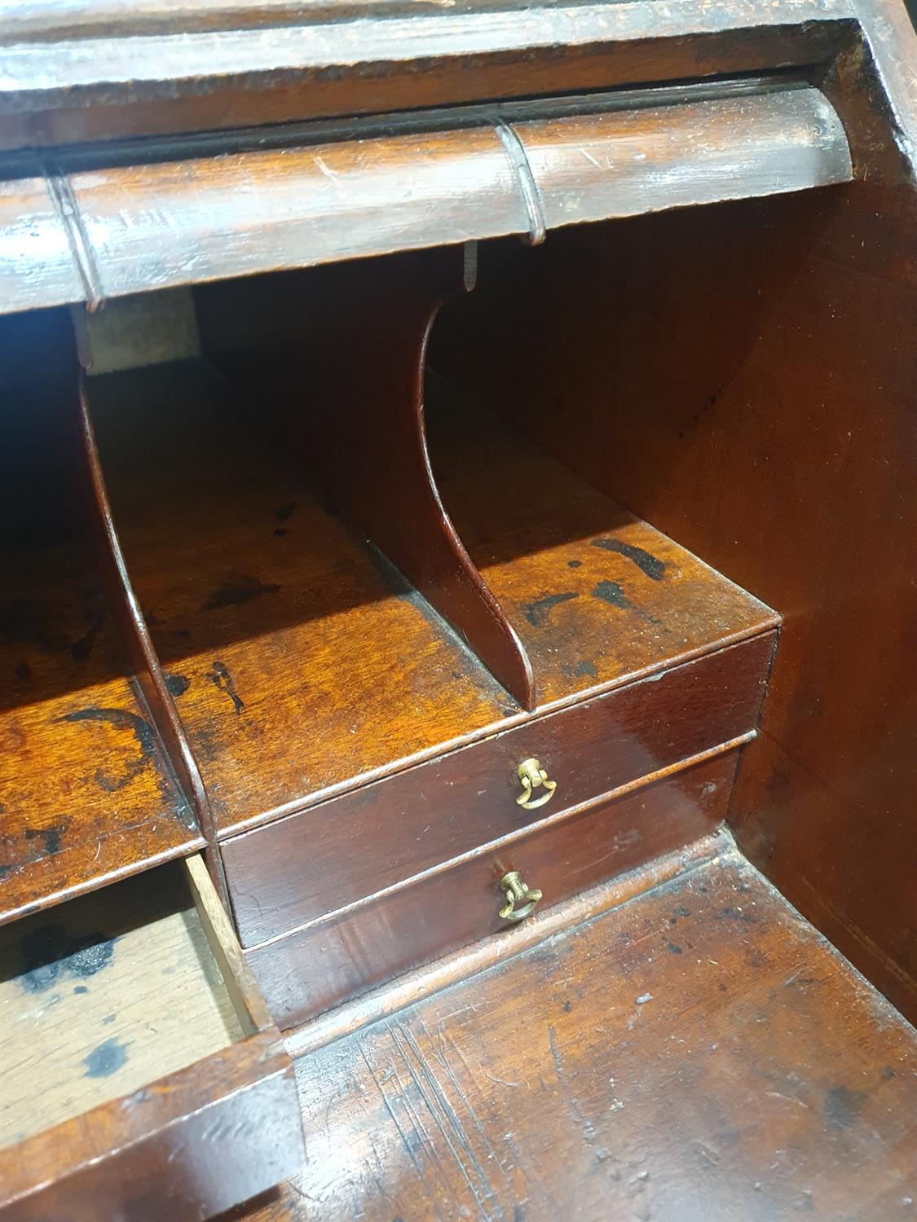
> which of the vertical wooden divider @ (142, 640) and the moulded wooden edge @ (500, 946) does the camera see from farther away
The moulded wooden edge is the farther one.
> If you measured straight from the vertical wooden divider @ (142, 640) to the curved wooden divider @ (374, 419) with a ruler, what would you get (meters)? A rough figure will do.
The distance is about 0.15 m.
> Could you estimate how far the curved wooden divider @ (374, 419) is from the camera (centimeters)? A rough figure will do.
The curved wooden divider @ (374, 419) sits about 59 cm away.
